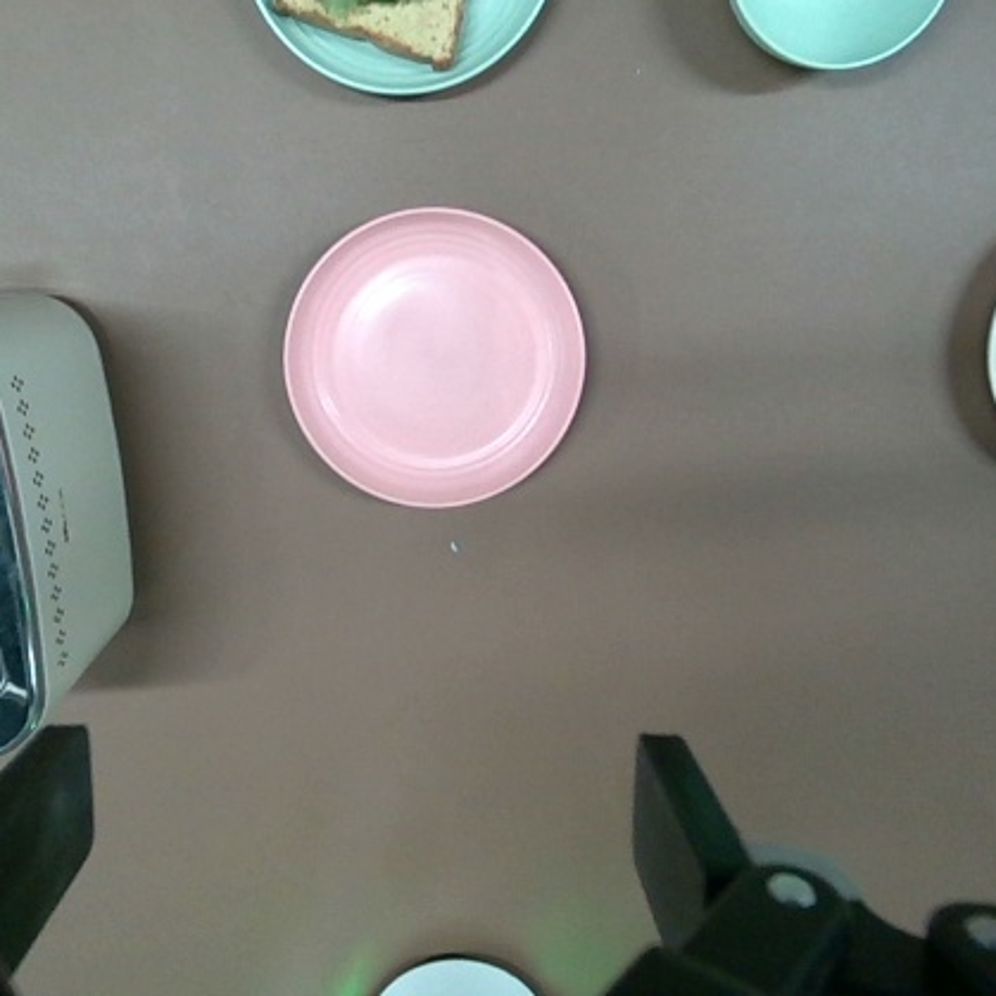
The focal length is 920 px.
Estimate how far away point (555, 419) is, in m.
0.623
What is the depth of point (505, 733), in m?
0.679
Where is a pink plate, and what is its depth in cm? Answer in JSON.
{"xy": [438, 355], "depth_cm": 62.7}
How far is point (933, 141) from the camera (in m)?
0.595
